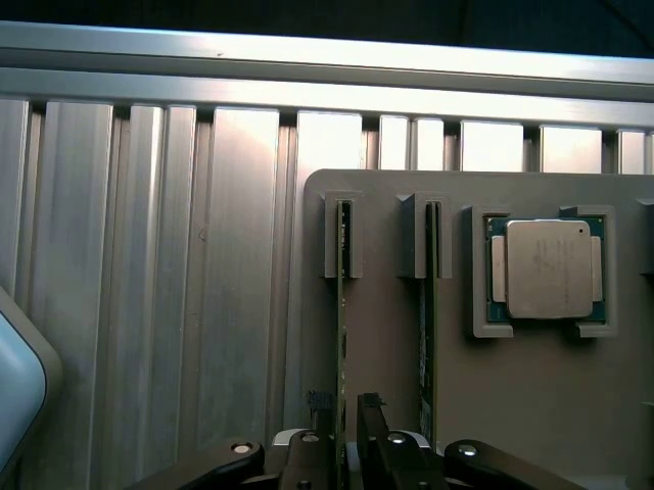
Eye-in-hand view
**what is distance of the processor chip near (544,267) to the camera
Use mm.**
Roughly 172 mm from the viewpoint.

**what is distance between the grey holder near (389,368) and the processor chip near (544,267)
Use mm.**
Approximately 80 mm.

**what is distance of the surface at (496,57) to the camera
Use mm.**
Depth: 199 mm.

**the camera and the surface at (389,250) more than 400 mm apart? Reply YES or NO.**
NO

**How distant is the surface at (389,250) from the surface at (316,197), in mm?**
Roughly 42 mm in a straight line.

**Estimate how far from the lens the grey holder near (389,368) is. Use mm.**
Somewhere near 181 mm.

